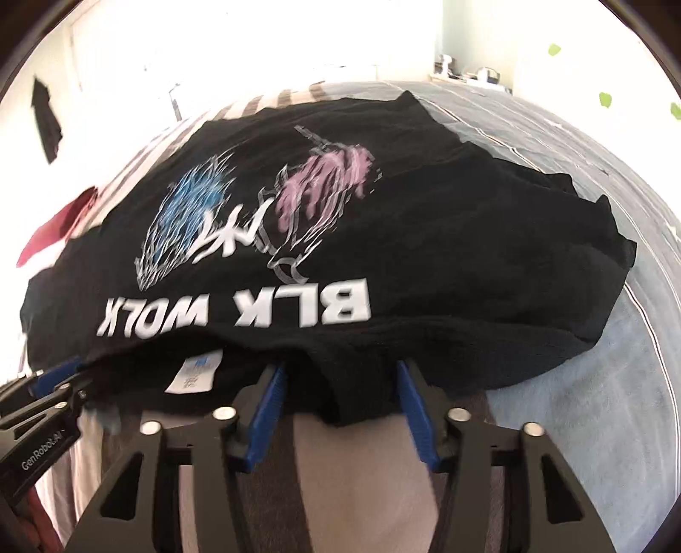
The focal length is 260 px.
distance from camera to pixel 209,397? I need it in millimetres. Number only.
118
What's the depth to pixel 219,96? I need it in millimetres. Number only.
1060
Tell me the distance from the camera to pixel 194,92. I need it in millimetres. Number only.
987
Pixel 237,431 to pixel 209,397, how far? I need it in millimetres. Number only.
65
Guess how far pixel 461,355 is from the lens. I need it in millimetres. Number only.
118
I need the actual distance from pixel 219,96 to pixel 484,295, not the on-screen one. I need it in millimetres. Number only.
1658
Depth check: is pixel 250,398 in front of pixel 484,295 from the camera's point of view?
Yes
